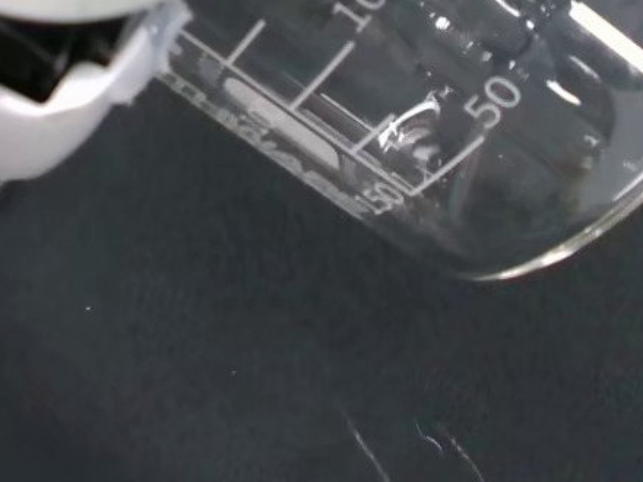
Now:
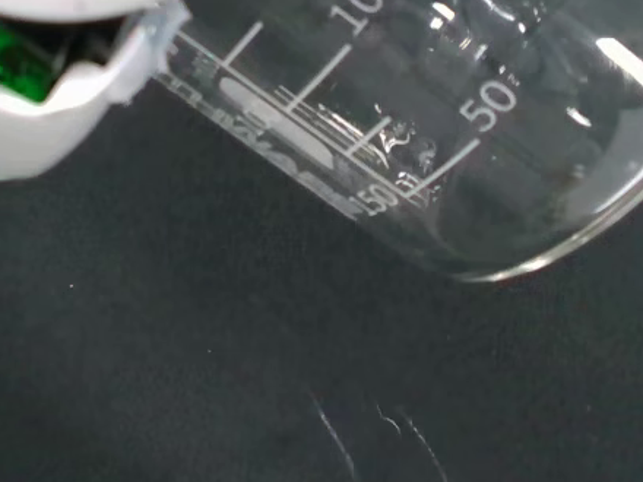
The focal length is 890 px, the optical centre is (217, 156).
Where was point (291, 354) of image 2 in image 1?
[321, 372]
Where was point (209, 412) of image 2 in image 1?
[236, 435]
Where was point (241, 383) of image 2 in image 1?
[269, 404]
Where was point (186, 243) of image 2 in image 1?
[205, 260]
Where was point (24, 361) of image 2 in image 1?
[39, 386]
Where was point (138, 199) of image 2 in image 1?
[153, 218]
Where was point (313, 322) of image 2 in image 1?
[343, 338]
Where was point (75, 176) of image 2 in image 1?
[88, 196]
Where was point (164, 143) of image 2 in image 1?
[179, 161]
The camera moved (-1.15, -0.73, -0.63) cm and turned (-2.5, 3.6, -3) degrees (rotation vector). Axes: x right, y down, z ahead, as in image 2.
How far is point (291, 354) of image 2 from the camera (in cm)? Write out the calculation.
Same point in image 1: (321, 372)
Lens distortion: small
With the camera's turn undone = (321, 372) rotated by (2.5, -3.6, 3) degrees = (254, 334)
Shift in x = 254 - 291 = -37 px
Pixels from centre = 254 - 217 = 37 px
Depth = (focal length * move right - pixels from centre * move ahead) / shift = (890 * (-1.15) - 37 * (-0.63)) / (-37) = (-1023.5 - (-23.31)) / (-37) = -1000.19 / (-37) = 27.0 cm
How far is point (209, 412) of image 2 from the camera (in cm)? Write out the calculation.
Same point in image 1: (236, 435)
Lens distortion: small
With the camera's turn undone = (236, 435) rotated by (2.5, -3.6, 3) degrees = (167, 392)
Shift in x = 167 - 209 = -42 px
Pixels from centre = 167 - 217 = -50 px
Depth = (focal length * move right - pixels from centre * move ahead) / shift = (890 * (-1.15) - (-50) * (-0.63)) / (-42) = (-1023.5 - 31.5) / (-42) = -1055 / (-42) = 25.1 cm
